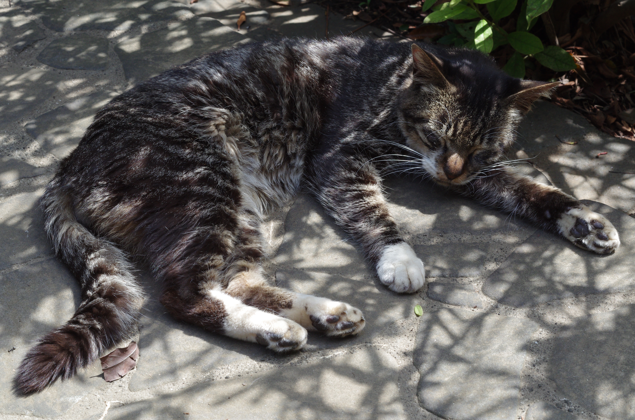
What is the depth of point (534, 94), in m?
1.181
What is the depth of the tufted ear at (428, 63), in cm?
117.8
